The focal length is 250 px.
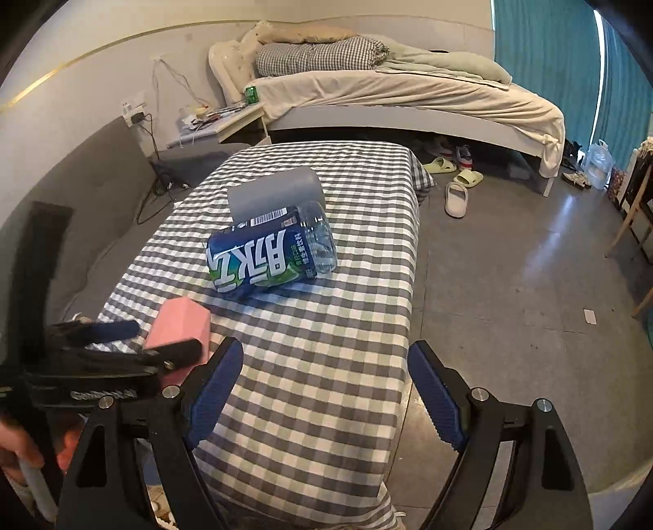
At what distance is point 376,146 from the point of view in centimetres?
45.0

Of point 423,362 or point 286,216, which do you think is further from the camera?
point 286,216

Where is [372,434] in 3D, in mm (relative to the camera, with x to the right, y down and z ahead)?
(32, 114, 150)

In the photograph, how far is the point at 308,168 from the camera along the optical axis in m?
0.269

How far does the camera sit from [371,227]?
0.288m

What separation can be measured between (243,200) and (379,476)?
279 mm

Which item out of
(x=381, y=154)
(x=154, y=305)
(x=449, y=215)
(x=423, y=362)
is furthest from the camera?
(x=449, y=215)

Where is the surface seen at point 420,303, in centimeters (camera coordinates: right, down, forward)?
(30.9, 10.0, 78.3)

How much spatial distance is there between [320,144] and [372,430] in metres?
0.504

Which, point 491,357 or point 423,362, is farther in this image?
point 491,357

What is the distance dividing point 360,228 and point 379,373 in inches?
6.74

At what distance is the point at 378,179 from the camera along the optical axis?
0.362 metres

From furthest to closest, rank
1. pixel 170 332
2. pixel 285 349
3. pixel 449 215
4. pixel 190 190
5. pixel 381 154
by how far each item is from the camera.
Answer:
pixel 449 215
pixel 190 190
pixel 381 154
pixel 285 349
pixel 170 332

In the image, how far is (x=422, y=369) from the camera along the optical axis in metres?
0.093

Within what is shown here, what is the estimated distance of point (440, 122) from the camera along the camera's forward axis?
1060 mm

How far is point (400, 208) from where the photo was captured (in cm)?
30.6

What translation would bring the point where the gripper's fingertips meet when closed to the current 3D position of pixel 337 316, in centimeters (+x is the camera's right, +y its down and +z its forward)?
(0.8, 0.1, 8.9)

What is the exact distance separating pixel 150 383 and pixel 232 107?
1.579 m

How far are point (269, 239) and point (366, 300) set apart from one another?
0.101 metres

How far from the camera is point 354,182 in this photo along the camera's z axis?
0.362 m

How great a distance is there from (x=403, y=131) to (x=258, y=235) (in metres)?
1.565

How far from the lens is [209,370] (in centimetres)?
8.2

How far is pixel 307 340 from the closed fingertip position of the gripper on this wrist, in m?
0.082

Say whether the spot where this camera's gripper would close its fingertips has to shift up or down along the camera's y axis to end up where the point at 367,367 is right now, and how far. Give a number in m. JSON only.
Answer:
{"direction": "down", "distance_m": 0.037}

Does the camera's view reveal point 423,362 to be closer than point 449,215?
Yes

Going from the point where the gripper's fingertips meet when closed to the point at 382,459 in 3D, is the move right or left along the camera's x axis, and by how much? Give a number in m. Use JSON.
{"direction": "right", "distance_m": 0.038}

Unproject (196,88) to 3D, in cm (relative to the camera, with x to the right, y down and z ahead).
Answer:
(-79.0, -112.7, 106.8)
